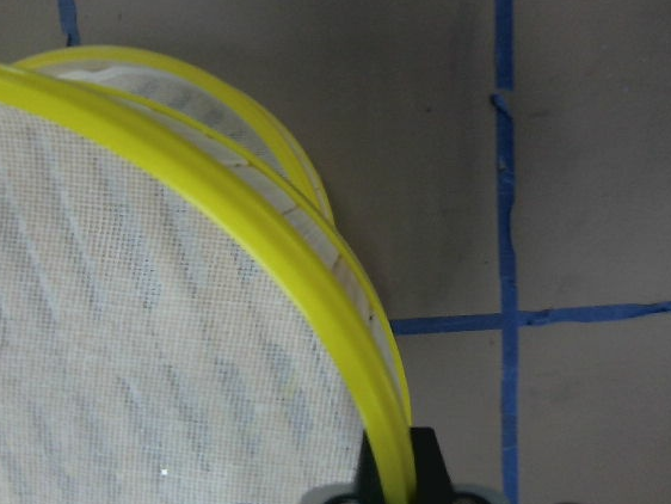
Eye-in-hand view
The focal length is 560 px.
Operator: Check whether the distance from the camera to the spot at pixel 613,463 exceeds 78 cm. Return a boolean.
Robot: False
Operator: depth of the spot at pixel 527,19
Use cm. Round it. Use a full sentence.
Robot: The distance between the camera and the spot at pixel 527,19 comes out to 30 cm.
Operator: Camera distance of the spot at pixel 93,268 (cm)? Round it. Use a full sentence.
Robot: The range from the camera to the spot at pixel 93,268 is 16 cm.
Operator: What is the depth value of the spot at pixel 631,389 (cm)? Round it. Use a full sentence.
Robot: The distance from the camera to the spot at pixel 631,389 is 33 cm.
Operator: How much distance lies between the spot at pixel 631,389 and the spot at pixel 502,389, point to point (cm)? Round it. Use a full sentence.
Robot: Measured point to point, the spot at pixel 631,389 and the spot at pixel 502,389 are 8 cm apart.
